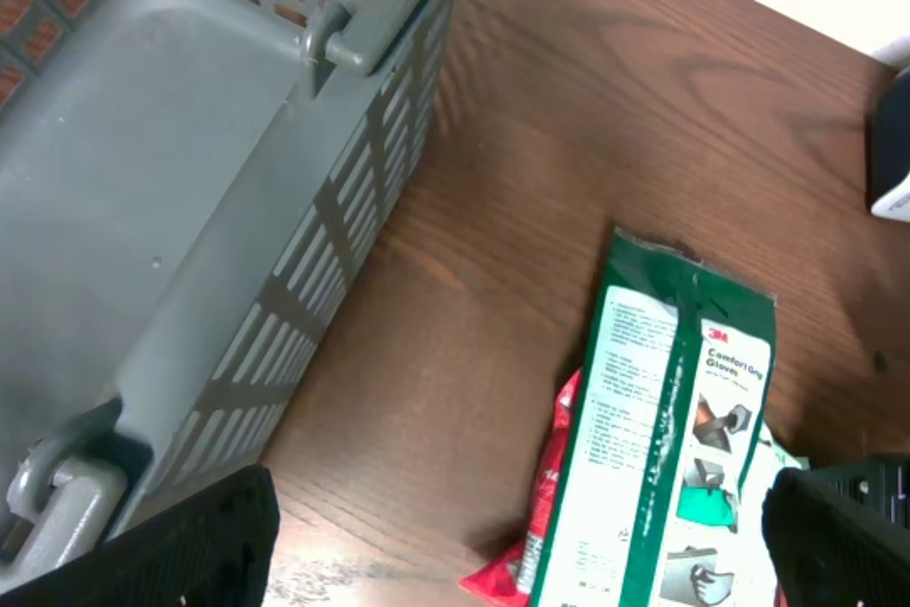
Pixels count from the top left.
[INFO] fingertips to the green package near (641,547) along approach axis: 16.2 cm
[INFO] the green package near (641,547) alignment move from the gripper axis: 7.7 cm right, 20.6 cm down
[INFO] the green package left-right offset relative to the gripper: 7.7 cm right
